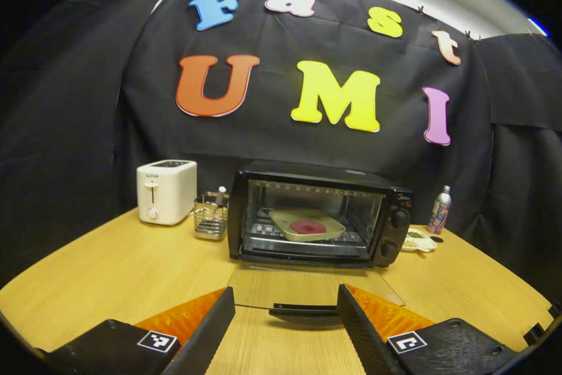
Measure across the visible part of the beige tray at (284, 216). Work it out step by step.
Physical size ≈ 14.8 cm
Edges: (276, 225), (342, 225)
Apparent size = 342 - 276 = 66 px
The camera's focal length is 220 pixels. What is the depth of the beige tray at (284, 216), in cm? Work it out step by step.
Distance from the camera = focal length · physical size / apparent size = 220 · 14.8 / 66 = 49.3 cm
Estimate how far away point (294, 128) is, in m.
0.731
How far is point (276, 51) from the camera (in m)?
0.663
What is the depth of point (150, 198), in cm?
46.5
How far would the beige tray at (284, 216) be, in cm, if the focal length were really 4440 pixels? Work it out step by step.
Distance from the camera = focal length · physical size / apparent size = 4440 · 14.8 / 66 = 995.6 cm
